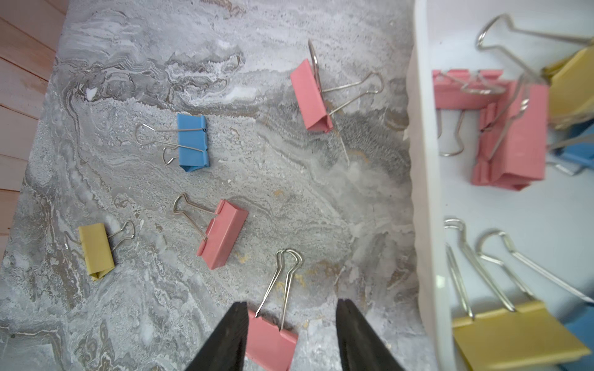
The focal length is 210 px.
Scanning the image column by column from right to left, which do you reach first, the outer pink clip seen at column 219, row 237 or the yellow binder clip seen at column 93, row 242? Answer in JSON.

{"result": "the outer pink clip"}

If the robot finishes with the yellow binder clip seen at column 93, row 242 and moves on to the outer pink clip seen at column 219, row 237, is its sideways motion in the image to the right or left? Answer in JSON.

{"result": "right"}

